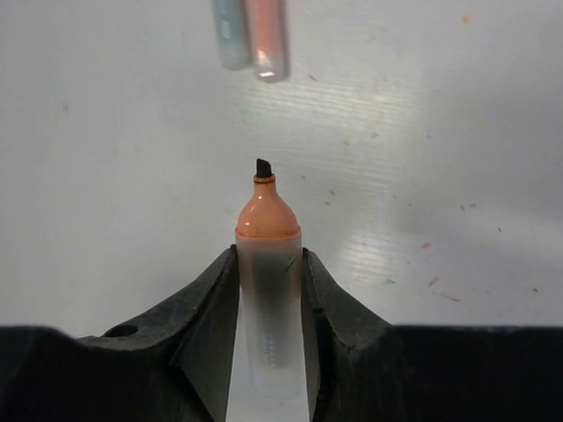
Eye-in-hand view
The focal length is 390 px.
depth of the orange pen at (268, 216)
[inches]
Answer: 5.2
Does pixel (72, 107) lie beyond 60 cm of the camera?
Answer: No.
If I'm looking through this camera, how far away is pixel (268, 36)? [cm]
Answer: 29.4
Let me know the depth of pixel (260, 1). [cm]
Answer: 28.9
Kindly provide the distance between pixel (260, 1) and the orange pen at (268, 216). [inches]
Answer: 8.8
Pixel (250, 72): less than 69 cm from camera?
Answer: Yes.
